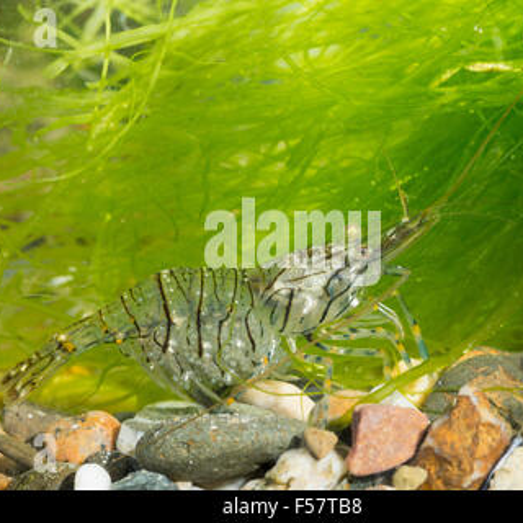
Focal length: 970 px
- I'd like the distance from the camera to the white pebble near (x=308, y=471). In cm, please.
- About 9.6 cm
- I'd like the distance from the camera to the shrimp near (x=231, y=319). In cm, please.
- About 11.2 cm
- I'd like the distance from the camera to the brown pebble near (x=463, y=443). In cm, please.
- About 9.4 cm
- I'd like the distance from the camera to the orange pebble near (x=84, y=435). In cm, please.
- About 10.9 cm
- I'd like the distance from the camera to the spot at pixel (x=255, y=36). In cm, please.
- About 13.3 cm
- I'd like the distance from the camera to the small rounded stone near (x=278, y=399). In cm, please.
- About 11.3 cm
